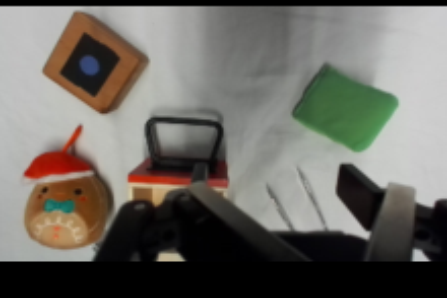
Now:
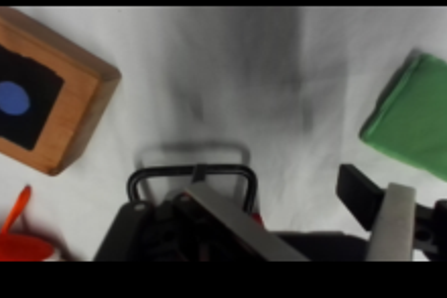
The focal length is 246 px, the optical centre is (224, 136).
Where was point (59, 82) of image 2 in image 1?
[117, 59]
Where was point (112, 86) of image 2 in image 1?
[144, 66]
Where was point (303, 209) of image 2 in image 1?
[255, 160]
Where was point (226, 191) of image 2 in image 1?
[205, 140]
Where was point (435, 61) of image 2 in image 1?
[333, 71]
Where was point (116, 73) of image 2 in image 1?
[147, 59]
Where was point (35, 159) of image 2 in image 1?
[95, 102]
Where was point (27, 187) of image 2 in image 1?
[80, 126]
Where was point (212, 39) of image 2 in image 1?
[205, 44]
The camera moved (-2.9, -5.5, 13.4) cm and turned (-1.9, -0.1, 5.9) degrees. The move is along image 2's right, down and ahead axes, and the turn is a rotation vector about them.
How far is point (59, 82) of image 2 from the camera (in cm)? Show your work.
Same point in image 1: (117, 59)
Lens distortion: small
With the camera's turn undone = (117, 59) rotated by (1.9, 0.1, -5.9) degrees = (109, 62)
Shift in x = 109 - 59 = 50 px
Pixels from centre = 109 - 224 = -115 px
Depth = (focal length * move right - pixels from centre * move ahead) / shift = (246 * (-2.9) - (-115) * 13.4) / 50 = (-713.4 - (-1541)) / 50 = 827.6 / 50 = 16.6 cm
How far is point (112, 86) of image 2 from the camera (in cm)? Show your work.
Same point in image 1: (144, 66)
Lens distortion: small
With the camera's turn undone = (144, 66) rotated by (1.9, 0.1, -5.9) degrees = (136, 66)
Shift in x = 136 - 112 = 24 px
Pixels from centre = 136 - 224 = -88 px
Depth = (focal length * move right - pixels from centre * move ahead) / shift = (246 * (-2.9) - (-88) * 13.4) / 24 = (-713.4 - (-1179.2)) / 24 = 465.8 / 24 = 19.4 cm
